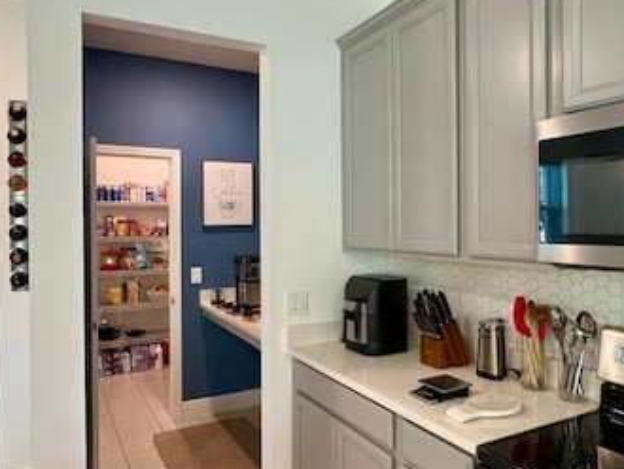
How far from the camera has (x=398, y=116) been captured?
2131mm

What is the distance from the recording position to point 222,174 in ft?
12.9

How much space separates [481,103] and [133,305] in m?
4.41

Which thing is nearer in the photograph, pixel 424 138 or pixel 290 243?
pixel 424 138

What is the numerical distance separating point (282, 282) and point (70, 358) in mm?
986

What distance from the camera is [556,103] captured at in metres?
1.46

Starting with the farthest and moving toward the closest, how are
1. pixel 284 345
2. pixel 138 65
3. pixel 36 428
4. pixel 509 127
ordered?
1. pixel 138 65
2. pixel 284 345
3. pixel 36 428
4. pixel 509 127

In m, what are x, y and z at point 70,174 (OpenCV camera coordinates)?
(-0.97, -0.24, 1.95)

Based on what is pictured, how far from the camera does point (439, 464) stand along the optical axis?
1486 mm

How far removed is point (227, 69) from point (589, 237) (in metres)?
3.30

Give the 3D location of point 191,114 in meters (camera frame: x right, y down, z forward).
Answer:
(-0.95, -0.96, 3.83)

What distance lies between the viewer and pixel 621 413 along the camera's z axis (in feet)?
4.77

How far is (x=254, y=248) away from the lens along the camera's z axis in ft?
13.5

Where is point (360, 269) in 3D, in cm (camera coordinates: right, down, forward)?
(26, 19, 263)

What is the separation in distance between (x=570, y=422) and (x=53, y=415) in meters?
1.89

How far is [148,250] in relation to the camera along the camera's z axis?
519cm

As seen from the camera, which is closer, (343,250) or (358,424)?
(358,424)

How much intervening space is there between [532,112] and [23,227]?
8.60ft

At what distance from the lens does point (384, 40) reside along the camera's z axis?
2.20 m

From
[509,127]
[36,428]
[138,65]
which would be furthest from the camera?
[138,65]

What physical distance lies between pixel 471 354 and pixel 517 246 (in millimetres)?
763

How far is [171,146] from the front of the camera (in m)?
3.76

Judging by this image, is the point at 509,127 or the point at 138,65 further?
the point at 138,65
